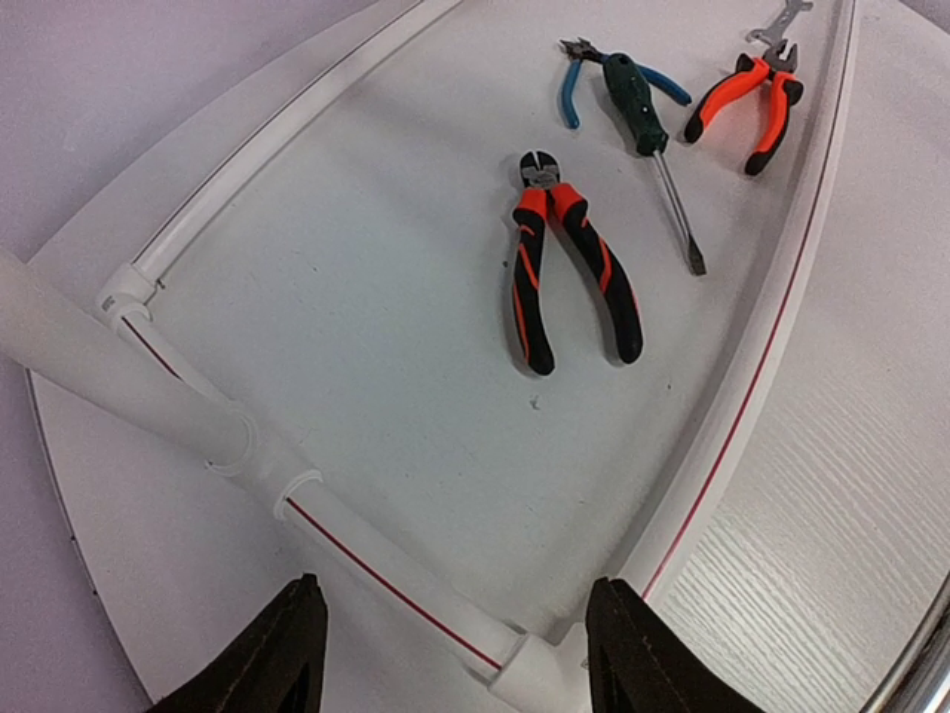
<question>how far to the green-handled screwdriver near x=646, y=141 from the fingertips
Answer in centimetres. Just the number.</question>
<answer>32.1</answer>
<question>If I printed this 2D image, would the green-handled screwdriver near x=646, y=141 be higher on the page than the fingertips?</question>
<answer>yes</answer>
